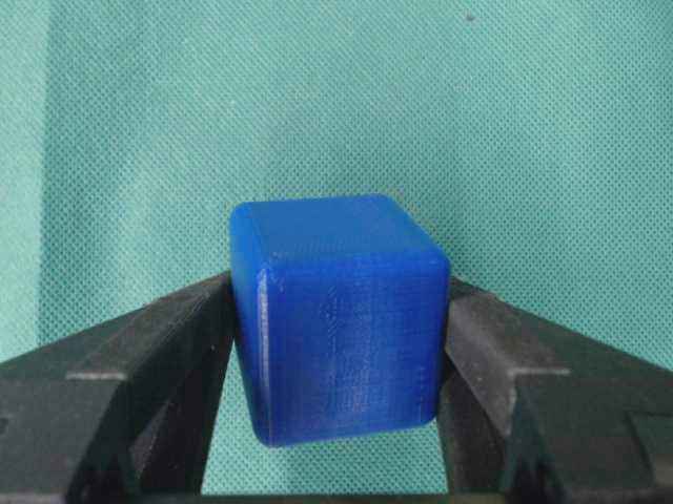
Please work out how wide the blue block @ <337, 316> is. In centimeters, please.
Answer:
It measures about 4.0cm.
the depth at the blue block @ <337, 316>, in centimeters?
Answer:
Approximately 12.7cm.
